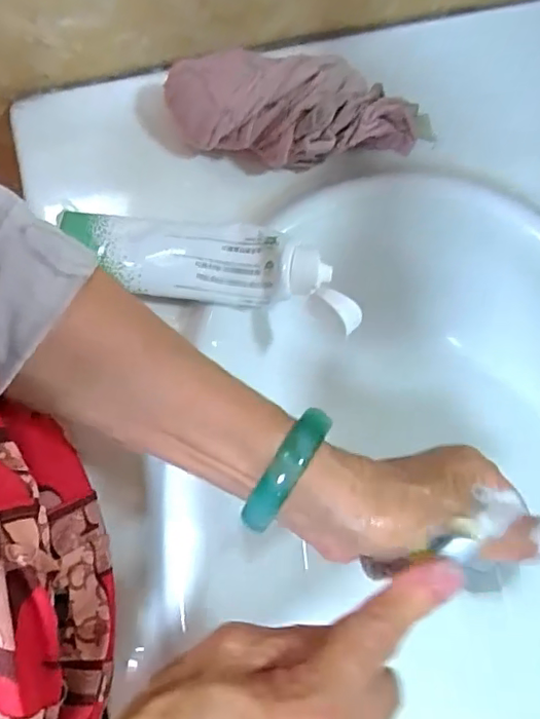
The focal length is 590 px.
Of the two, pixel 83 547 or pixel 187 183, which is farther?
pixel 187 183

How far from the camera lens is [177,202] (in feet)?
1.300

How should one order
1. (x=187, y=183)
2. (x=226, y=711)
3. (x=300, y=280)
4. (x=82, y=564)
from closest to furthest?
(x=226, y=711)
(x=82, y=564)
(x=300, y=280)
(x=187, y=183)

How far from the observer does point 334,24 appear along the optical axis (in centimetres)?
42.8

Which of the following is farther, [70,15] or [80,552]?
[70,15]

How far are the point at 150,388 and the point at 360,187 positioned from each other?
22.0cm

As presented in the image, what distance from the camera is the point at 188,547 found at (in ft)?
1.142

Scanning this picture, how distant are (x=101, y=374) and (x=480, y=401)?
0.296m

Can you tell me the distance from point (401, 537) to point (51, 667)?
0.486 ft

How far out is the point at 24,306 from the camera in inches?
9.40

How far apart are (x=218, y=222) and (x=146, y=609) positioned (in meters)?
0.243

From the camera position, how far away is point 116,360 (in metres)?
0.252

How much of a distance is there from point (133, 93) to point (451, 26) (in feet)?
0.795

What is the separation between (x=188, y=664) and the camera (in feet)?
0.724

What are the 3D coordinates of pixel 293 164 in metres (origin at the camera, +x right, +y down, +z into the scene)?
(0.016, -0.135, 0.406)

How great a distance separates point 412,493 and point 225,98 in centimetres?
26.6

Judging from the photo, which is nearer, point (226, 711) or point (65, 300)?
point (226, 711)

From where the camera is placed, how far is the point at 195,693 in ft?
0.674

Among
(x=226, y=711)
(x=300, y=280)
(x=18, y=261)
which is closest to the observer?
(x=226, y=711)

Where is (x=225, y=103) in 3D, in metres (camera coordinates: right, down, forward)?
(-0.028, -0.162, 0.373)

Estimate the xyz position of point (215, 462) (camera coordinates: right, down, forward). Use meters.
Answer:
(-0.025, 0.047, 0.266)

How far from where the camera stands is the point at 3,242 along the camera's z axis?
0.238m

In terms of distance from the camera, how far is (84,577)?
29.7 cm
